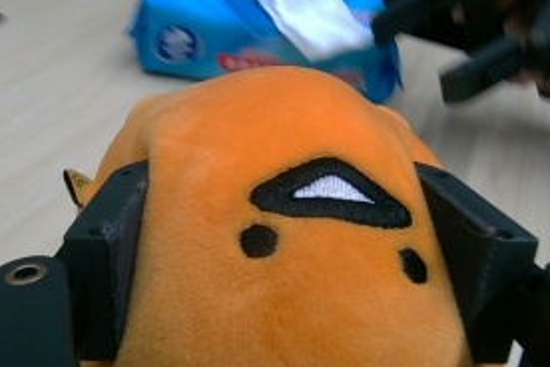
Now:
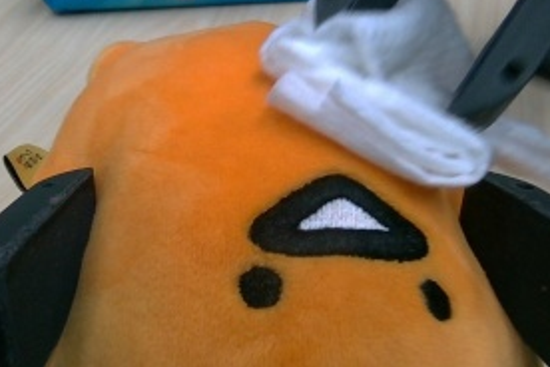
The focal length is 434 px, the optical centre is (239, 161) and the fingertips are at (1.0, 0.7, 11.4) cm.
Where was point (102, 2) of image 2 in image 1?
[189, 72]
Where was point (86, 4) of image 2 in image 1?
[175, 71]
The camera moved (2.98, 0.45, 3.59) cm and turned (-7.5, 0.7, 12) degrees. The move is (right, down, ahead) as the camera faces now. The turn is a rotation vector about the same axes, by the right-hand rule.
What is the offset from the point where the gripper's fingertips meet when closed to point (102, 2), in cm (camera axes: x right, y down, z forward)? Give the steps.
In image 1: (189, 72)
Lens distortion: small
Without the rotation = (189, 72) rotated by (7.5, -0.7, -12) degrees = (158, 25)
Shift in x = 158 - 102 = 56 px
Pixels from centre = 158 - 239 = -81 px
Depth = (focal length * move right - pixels from centre * move ahead) / shift = (434 * 2.98 - (-81) * 3.59) / 56 = (1293.32 - (-290.79)) / 56 = 1584.11 / 56 = 28.3 cm
Right of the camera = (x - centre x) * depth / focal length = (102 - 239) * 28.3 / 434 = -8.9 cm
Down from the camera = (y - centre y) * depth / focal length = (2 - 161) * 28.3 / 434 = -10.4 cm
Offset = (right, down, depth) - fingertips = (-8.9, -10.4, 28.3) - (1.0, 0.7, 11.4) = (-9.9, -11.1, 16.9) cm
If I closed now, would that point be between the fingertips? no
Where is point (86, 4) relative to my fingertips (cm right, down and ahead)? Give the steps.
In image 1: (175, 71)
Lens distortion: small
Without the rotation = (175, 71) rotated by (7.5, -0.7, -12) degrees = (143, 27)
Shift in x = 143 - 86 = 57 px
Pixels from centre = 143 - 239 = -96 px
Depth = (focal length * move right - pixels from centre * move ahead) / shift = (434 * 2.98 - (-96) * 3.59) / 57 = (1293.32 - (-344.64)) / 57 = 1637.96 / 57 = 28.7 cm
Right of the camera = (x - centre x) * depth / focal length = (86 - 239) * 28.7 / 434 = -10.1 cm
Down from the camera = (y - centre y) * depth / focal length = (4 - 161) * 28.7 / 434 = -10.4 cm
Offset = (right, down, depth) - fingertips = (-10.1, -10.4, 28.7) - (1.0, 0.7, 11.4) = (-11.1, -11.1, 17.3) cm
If I closed now, would that point be between the fingertips? no
